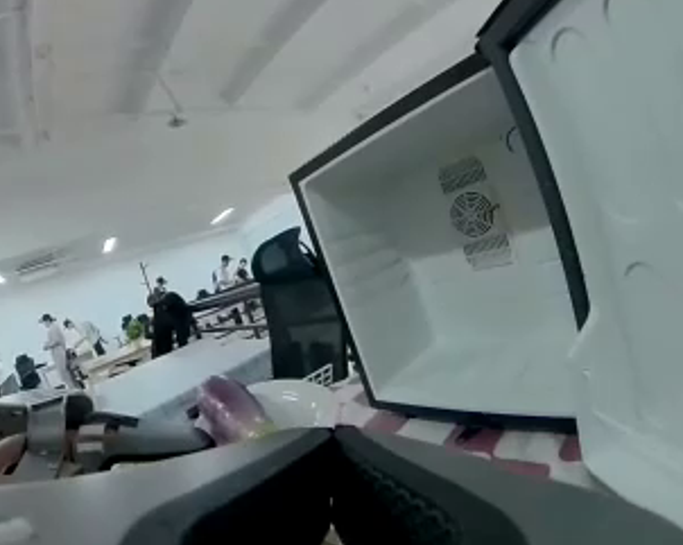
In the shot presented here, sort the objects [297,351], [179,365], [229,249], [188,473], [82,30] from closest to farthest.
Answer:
[188,473]
[297,351]
[179,365]
[82,30]
[229,249]

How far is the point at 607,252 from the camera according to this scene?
24.3 centimetres

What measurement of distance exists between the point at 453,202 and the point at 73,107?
4641mm

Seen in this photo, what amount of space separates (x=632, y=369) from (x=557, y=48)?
275mm

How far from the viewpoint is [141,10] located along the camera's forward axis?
2457 mm

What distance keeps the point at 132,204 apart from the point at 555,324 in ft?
17.204

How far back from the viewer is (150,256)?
4.892m

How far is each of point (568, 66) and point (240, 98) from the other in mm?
5038

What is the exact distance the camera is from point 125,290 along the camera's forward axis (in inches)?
191.35

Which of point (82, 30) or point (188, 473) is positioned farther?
point (82, 30)

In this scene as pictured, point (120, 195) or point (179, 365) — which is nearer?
point (179, 365)

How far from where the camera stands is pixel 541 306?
57.4 centimetres

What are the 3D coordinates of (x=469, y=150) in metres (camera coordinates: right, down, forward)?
(0.232, -0.222, 0.580)

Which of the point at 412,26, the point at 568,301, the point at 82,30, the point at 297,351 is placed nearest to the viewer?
the point at 568,301

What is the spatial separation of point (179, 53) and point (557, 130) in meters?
4.245

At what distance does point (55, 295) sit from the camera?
4.459 meters

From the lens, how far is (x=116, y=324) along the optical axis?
4697 millimetres

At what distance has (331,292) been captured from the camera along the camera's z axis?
0.637 meters

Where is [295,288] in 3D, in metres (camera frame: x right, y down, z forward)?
(-0.173, 0.059, 1.266)

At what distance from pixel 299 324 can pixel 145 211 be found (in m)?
4.372

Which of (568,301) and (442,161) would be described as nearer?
(568,301)

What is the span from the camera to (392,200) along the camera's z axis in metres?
0.728

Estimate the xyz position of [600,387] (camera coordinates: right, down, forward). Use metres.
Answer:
(0.235, 0.105, 0.260)
